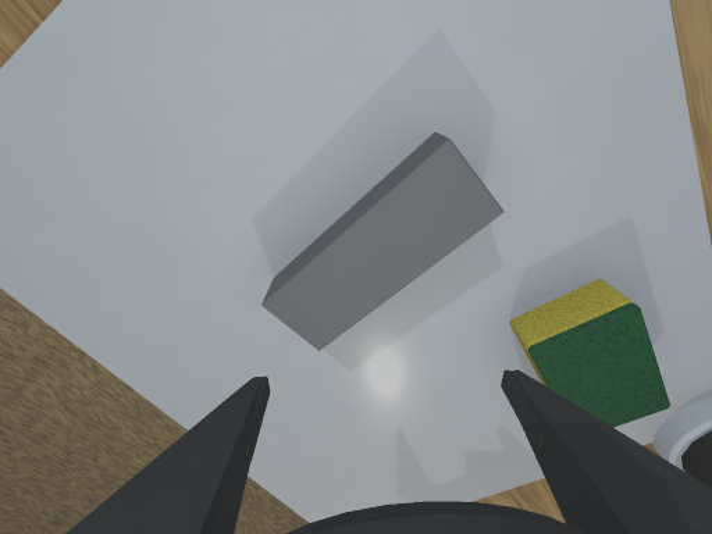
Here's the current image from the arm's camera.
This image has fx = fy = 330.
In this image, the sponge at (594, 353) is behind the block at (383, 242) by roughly 34 mm.
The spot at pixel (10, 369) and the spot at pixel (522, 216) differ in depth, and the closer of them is the spot at pixel (522, 216).
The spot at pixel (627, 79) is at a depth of 175 mm.
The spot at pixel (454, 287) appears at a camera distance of 233 mm.
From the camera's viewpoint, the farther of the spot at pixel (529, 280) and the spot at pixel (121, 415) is the spot at pixel (121, 415).
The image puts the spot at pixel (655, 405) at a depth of 234 mm.
